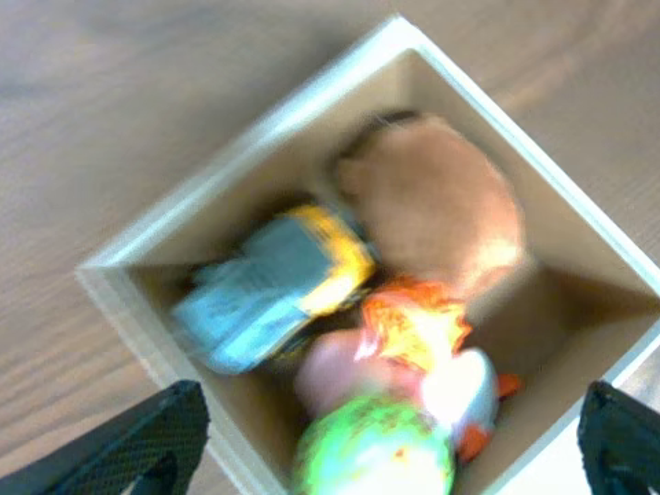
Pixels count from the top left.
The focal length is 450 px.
The fingertips would draw level with the green numbered ball after a forward move of 57 mm.
Relative to the jaws, the side-to-side position of the green numbered ball is 5 mm to the left.
